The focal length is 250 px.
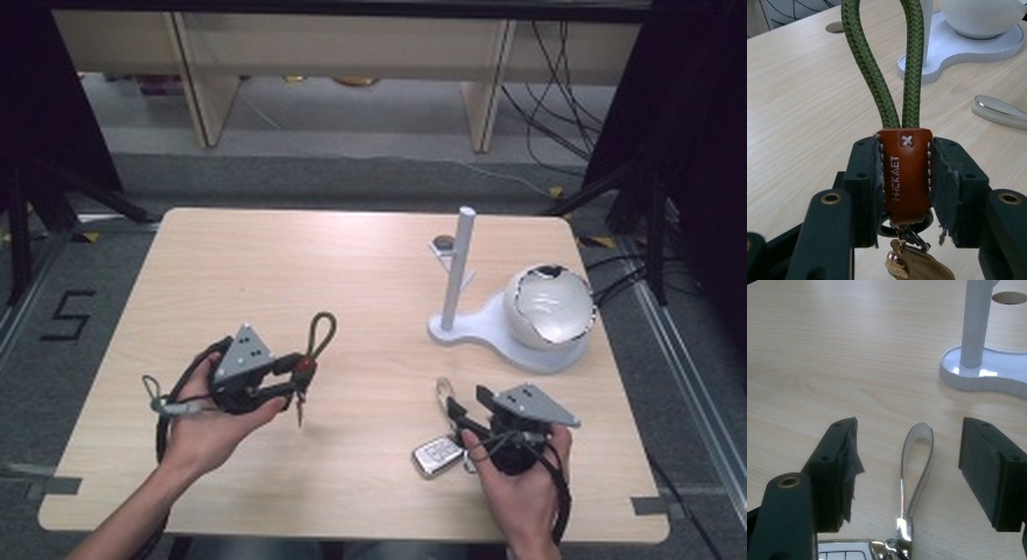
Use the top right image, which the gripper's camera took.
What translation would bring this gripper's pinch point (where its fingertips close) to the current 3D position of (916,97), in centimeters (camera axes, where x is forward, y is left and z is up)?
(-1.1, -0.3, 2.5)

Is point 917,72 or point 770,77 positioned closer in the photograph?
point 917,72

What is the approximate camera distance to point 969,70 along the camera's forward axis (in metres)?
0.361

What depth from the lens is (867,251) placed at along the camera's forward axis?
0.641ft

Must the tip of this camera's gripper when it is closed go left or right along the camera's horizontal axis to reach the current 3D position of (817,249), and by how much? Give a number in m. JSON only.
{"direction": "left", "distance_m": 0.023}

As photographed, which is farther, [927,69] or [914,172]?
[927,69]

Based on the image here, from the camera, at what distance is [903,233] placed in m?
0.104

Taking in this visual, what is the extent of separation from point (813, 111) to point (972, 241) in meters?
0.261

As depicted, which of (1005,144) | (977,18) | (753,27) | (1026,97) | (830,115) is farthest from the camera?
(753,27)

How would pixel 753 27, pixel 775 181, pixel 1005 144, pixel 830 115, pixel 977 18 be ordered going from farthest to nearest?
1. pixel 753 27
2. pixel 977 18
3. pixel 830 115
4. pixel 1005 144
5. pixel 775 181

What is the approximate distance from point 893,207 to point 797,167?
17.7 centimetres

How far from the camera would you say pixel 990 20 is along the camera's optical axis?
0.351m

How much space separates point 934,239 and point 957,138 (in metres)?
0.116

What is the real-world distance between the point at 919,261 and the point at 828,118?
227mm

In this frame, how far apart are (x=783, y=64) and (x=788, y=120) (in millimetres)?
128

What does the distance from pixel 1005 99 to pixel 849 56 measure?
0.761 feet

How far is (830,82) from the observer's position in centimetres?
34.4

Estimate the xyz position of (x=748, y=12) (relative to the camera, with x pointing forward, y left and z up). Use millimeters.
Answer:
(1536, 850, 786)

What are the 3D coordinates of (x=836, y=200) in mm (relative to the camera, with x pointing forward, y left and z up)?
(70, 14, -17)

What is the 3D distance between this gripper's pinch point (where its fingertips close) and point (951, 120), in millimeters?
193

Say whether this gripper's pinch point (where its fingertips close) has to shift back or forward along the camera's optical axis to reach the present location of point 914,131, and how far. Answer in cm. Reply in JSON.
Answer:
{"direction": "back", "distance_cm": 1.7}

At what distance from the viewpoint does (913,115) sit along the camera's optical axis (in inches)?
4.04

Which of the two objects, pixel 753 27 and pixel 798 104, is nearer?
pixel 798 104

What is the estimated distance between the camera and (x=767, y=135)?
0.276m

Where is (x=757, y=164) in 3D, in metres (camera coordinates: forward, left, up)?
(0.251, 0.129, -0.024)

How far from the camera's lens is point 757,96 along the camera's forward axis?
0.323 metres

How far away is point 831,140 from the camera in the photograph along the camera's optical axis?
0.893 ft
